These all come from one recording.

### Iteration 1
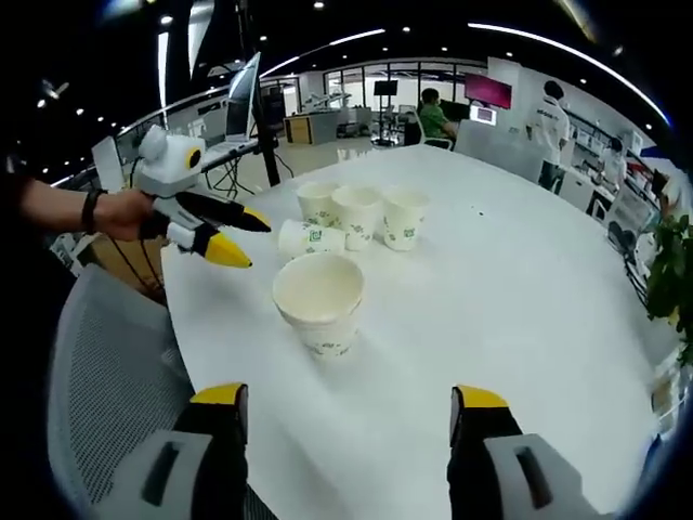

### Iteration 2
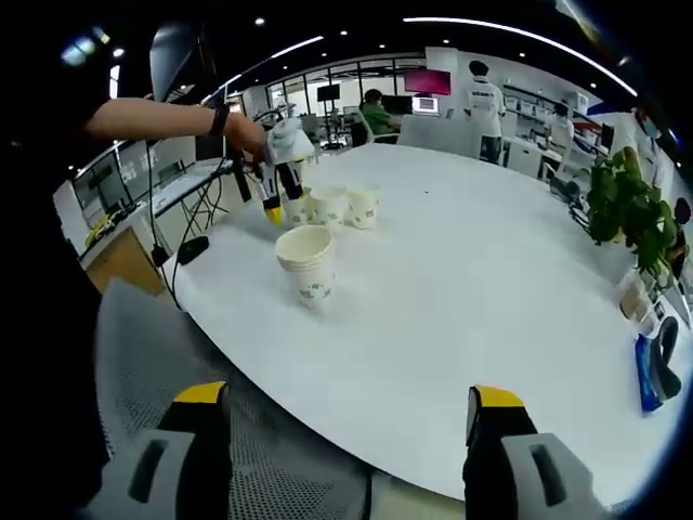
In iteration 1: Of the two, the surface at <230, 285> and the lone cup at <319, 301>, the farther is the surface at <230, 285>.
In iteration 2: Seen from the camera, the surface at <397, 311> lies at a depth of 12.2 inches.
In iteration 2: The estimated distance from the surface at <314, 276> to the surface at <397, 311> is 4.9 inches.
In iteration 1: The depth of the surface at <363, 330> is 10.0 inches.
